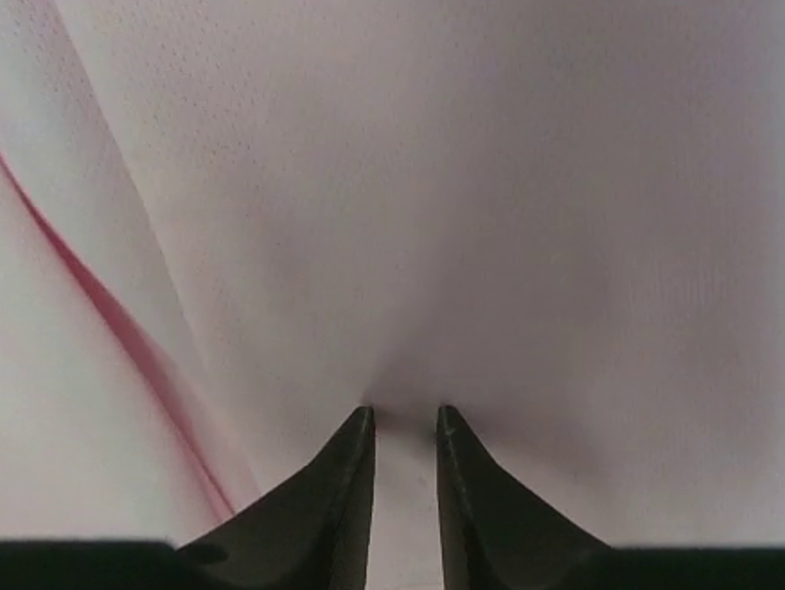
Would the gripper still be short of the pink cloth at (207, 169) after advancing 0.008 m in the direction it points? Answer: Yes
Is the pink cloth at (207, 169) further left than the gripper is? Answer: Yes
